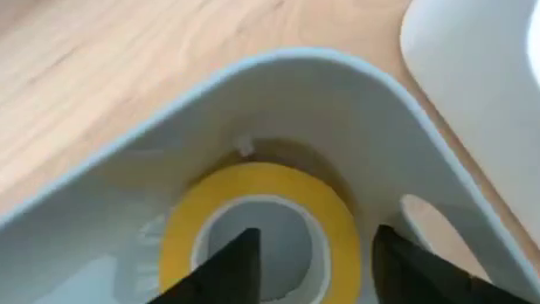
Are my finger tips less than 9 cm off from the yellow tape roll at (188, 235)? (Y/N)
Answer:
Y
